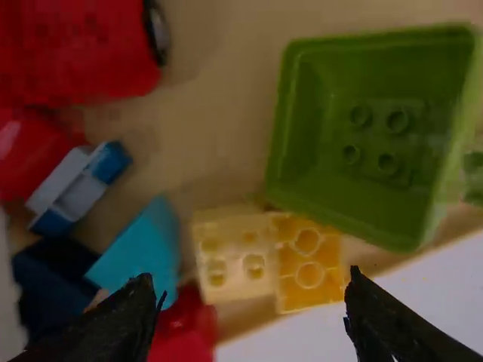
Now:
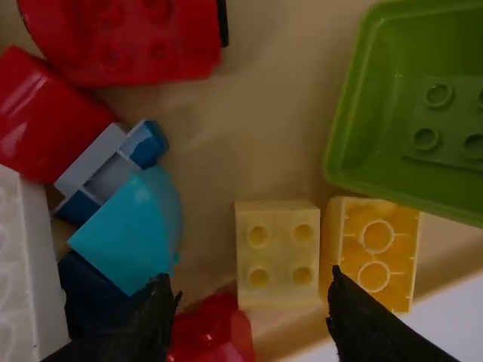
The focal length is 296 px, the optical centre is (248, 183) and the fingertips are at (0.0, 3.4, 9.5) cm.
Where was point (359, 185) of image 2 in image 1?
[291, 201]
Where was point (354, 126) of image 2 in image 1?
[288, 146]
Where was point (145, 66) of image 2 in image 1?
[90, 84]
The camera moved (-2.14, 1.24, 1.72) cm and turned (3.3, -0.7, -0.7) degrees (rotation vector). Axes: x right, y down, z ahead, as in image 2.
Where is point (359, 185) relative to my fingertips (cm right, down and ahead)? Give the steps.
Match in image 1: (291, 201)
Lens distortion: small
With the camera's turn undone = (291, 201) rotated by (-3.3, 0.7, 0.7) degrees = (295, 219)
Parallax in x = 295 - 359 = -64 px
Pixels from centre = 295 - 248 = 47 px
Depth = (focal length * move right - pixels from centre * move ahead) / parallax = (296 * (-2.14) - 47 * 1.72) / (-64) = (-633.44 - 80.84) / (-64) = -714.28 / (-64) = 11.2 cm
Right of the camera = (x - centre x) * depth / focal length = (359 - 248) * 11.2 / 296 = 4.2 cm
Down from the camera = (y - centre y) * depth / focal length = (185 - 183) * 11.2 / 296 = 0.1 cm
Offset = (right, down, depth) - fingertips = (4.2, 0.1, 11.2) - (0.0, 3.4, 9.5) = (4.2, -3.3, 1.7) cm
Between the fingers? no
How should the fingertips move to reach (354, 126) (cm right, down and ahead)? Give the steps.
Match in image 1: (288, 146)
Lens distortion: small
With the camera's turn undone = (288, 146) rotated by (-3.3, 0.7, 0.7) degrees = (292, 164)
Parallax in x = 292 - 354 = -62 px
Pixels from centre = 292 - 248 = 44 px
Depth = (focal length * move right - pixels from centre * move ahead) / parallax = (296 * (-2.14) - 44 * 1.72) / (-62) = (-633.44 - 75.68) / (-62) = -709.12 / (-62) = 11.4 cm
Right of the camera = (x - centre x) * depth / focal length = (354 - 248) * 11.4 / 296 = 4.1 cm
Down from the camera = (y - centre y) * depth / focal length = (126 - 183) * 11.4 / 296 = -2.2 cm
Offset = (right, down, depth) - fingertips = (4.1, -2.2, 11.4) - (0.0, 3.4, 9.5) = (4.1, -5.6, 1.9) cm
Between the fingers? no
